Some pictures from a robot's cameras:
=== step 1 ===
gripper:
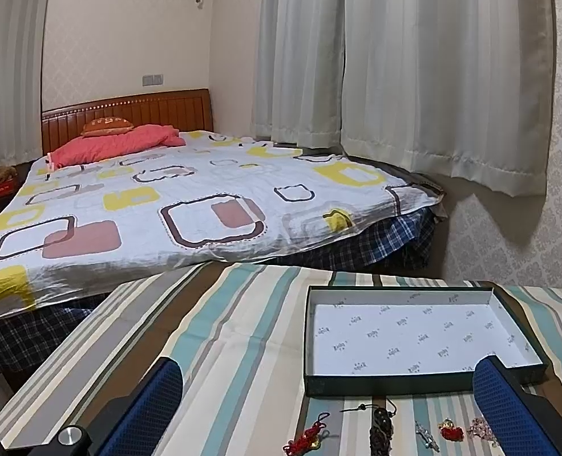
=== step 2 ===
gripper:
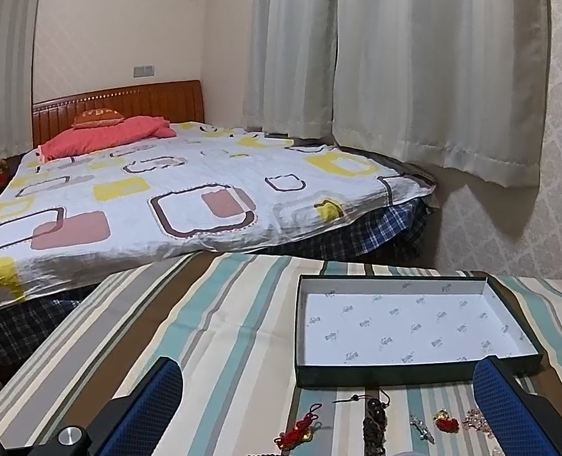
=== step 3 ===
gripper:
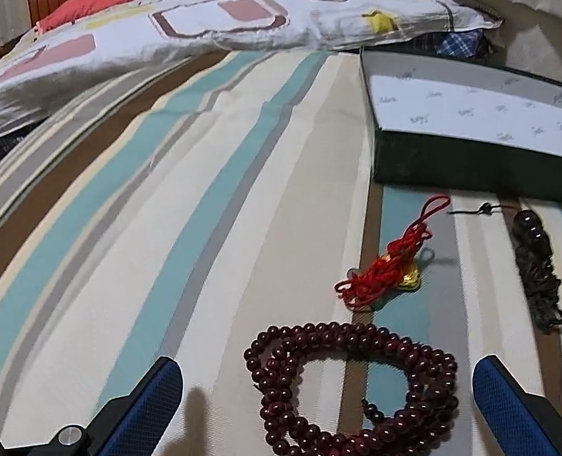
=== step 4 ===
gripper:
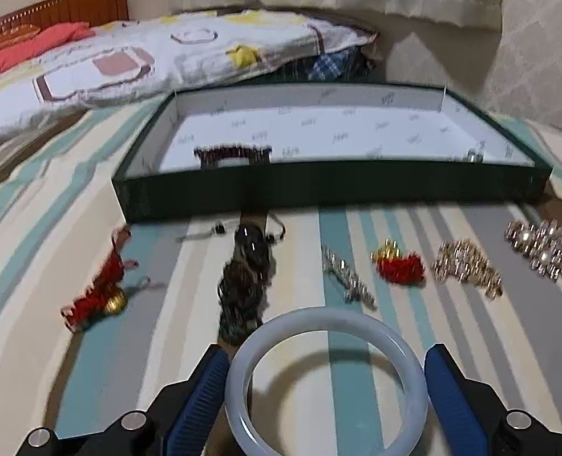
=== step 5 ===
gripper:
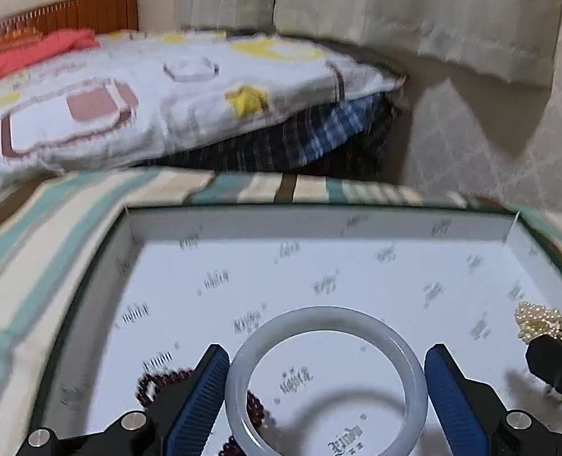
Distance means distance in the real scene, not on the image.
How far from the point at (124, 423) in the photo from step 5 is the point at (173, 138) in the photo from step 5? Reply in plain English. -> That's roughly 21.3 inches.
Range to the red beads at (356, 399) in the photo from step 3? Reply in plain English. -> Estimated at 4.4 inches.
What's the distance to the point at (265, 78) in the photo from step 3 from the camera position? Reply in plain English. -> 13.6 inches from the camera.
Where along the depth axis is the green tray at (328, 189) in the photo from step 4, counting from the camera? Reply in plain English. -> About 8.8 inches from the camera.
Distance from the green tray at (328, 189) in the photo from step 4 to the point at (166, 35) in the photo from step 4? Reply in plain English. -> Best guess: 32.2 inches.
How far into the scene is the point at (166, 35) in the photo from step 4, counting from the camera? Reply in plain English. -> I'd estimate 31.1 inches.
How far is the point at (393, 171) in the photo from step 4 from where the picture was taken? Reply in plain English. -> The point at (393, 171) in the photo from step 4 sits about 8.6 inches away.
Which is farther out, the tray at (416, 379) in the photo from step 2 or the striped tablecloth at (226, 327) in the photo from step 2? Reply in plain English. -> The striped tablecloth is further away.
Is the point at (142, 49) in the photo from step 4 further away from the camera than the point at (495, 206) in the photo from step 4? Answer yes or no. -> Yes.
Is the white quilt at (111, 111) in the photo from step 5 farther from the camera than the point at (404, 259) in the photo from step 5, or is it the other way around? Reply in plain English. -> The white quilt at (111, 111) in the photo from step 5 sits farther back.
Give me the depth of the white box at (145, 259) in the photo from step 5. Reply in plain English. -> Roughly 9.8 inches from the viewpoint.
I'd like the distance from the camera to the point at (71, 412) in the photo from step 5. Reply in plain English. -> 5.5 inches or so.
